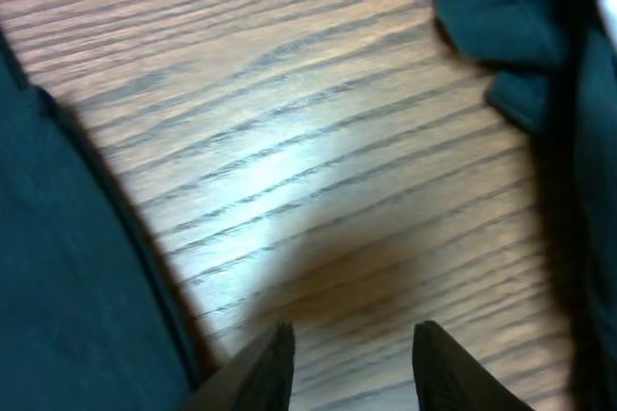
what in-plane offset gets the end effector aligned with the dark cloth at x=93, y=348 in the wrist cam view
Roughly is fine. 82 mm left and 19 mm down to line up with the dark cloth at x=93, y=348.
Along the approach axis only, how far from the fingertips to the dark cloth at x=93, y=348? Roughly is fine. Around 14 mm forward.
